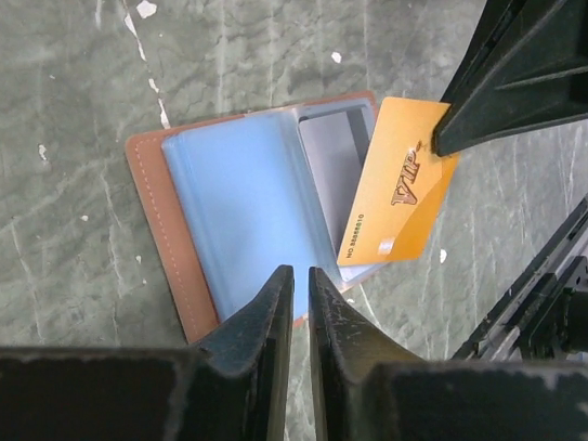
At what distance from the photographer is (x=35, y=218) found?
5.72 inches

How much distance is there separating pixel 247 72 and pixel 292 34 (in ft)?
0.135

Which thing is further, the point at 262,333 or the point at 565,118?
the point at 565,118

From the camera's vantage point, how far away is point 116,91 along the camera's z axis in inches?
6.50

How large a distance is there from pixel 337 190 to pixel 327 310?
0.129 meters

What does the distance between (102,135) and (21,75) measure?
0.031 m

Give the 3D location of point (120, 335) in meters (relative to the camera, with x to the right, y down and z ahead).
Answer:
(-0.066, 0.044, 0.161)

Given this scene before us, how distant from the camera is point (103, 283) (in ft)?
0.519

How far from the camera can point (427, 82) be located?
30.9 cm

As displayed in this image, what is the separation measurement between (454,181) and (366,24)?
0.135m

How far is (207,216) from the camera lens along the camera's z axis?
0.574 ft

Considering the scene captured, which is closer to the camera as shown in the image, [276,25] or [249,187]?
[249,187]

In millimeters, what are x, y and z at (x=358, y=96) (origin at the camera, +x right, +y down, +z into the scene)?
(38, -72, 247)

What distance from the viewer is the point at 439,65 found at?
0.322 m

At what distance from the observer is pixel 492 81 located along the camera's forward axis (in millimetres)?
180

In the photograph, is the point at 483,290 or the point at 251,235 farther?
the point at 483,290

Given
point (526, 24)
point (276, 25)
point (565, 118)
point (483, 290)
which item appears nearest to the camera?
point (526, 24)

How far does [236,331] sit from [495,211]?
0.342 m

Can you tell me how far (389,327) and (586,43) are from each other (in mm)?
180

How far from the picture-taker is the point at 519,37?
6.71 inches

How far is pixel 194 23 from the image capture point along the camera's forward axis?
0.188 m

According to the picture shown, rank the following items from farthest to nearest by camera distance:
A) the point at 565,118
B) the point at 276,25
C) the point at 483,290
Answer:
the point at 483,290, the point at 276,25, the point at 565,118

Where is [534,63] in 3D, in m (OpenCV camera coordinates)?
(0.105, -0.069, 0.182)
